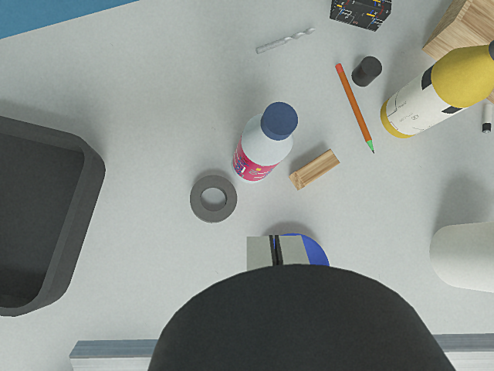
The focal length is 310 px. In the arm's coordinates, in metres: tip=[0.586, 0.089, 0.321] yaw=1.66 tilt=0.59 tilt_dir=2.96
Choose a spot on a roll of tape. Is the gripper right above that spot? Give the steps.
Roll of tape: pixel (219, 185)
Going straight down, the gripper lands at: (224, 249)
Gap right in the image ≈ -0.008 m
Gap up in the image ≈ 0.075 m
Image right, in the arm's axes = (cos(yaw), sin(yaw)) = (cos(1.66), sin(1.66)) = (-0.089, 0.996)
Image up, in the arm's axes = (-sin(yaw), cos(yaw)) = (-0.996, -0.089)
Move = gap right × image right + gap up × image up = -0.008 × (-0.089, 0.996) + 0.075 × (-0.996, -0.089) = (-0.074, -0.015) m
New position = tip + move = (0.586, 0.089) + (-0.074, -0.015) = (0.512, 0.074) m
Length of the move = √((-0.074)² + (-0.015)²) = 0.076 m
Lined up (within 0.02 m)? 0.076 ≥ 0.02, so no
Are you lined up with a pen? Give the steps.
Pen: pixel (354, 106)
Going straight down, the gripper lands at: (224, 249)
Gap right in the image ≈ 0.183 m
Gap up in the image ≈ 0.193 m
Image right, in the arm's axes = (cos(yaw), sin(yaw)) = (cos(1.66), sin(1.66)) = (-0.089, 0.996)
Image up, in the arm's axes = (-sin(yaw), cos(yaw)) = (-0.996, -0.089)
Move = gap right × image right + gap up × image up = 0.183 × (-0.089, 0.996) + 0.193 × (-0.996, -0.089) = (-0.209, 0.165) m
New position = tip + move = (0.586, 0.089) + (-0.209, 0.165) = (0.377, 0.254) m
Length of the move = √((-0.209)² + 0.165²) = 0.266 m
Lined up (within 0.02 m)? 0.266 ≥ 0.02, so no
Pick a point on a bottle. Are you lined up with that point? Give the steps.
Bottle: pixel (265, 142)
Going straight down, the gripper lands at: (224, 249)
Gap right in the image ≈ 0.024 m
Gap up in the image ≈ 0.094 m
Image right, in the arm's axes = (cos(yaw), sin(yaw)) = (cos(1.66), sin(1.66)) = (-0.089, 0.996)
Image up, in the arm's axes = (-sin(yaw), cos(yaw)) = (-0.996, -0.089)
Move = gap right × image right + gap up × image up = 0.024 × (-0.089, 0.996) + 0.094 × (-0.996, -0.089) = (-0.096, 0.016) m
New position = tip + move = (0.586, 0.089) + (-0.096, 0.016) = (0.490, 0.105) m
Length of the move = √((-0.096)² + 0.016²) = 0.097 m
Lined up (within 0.02 m)? 0.097 ≥ 0.02, so no
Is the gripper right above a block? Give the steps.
Block: pixel (313, 169)
Going straight down, the gripper lands at: (224, 249)
Gap right in the image ≈ 0.107 m
Gap up in the image ≈ 0.094 m
Image right, in the arm's axes = (cos(yaw), sin(yaw)) = (cos(1.66), sin(1.66)) = (-0.089, 0.996)
Image up, in the arm's axes = (-sin(yaw), cos(yaw)) = (-0.996, -0.089)
Move = gap right × image right + gap up × image up = 0.107 × (-0.089, 0.996) + 0.094 × (-0.996, -0.089) = (-0.103, 0.098) m
New position = tip + move = (0.586, 0.089) + (-0.103, 0.098) = (0.483, 0.187) m
Length of the move = √((-0.103)² + 0.098²) = 0.142 m
Lined up (within 0.02 m)? 0.142 ≥ 0.02, so no
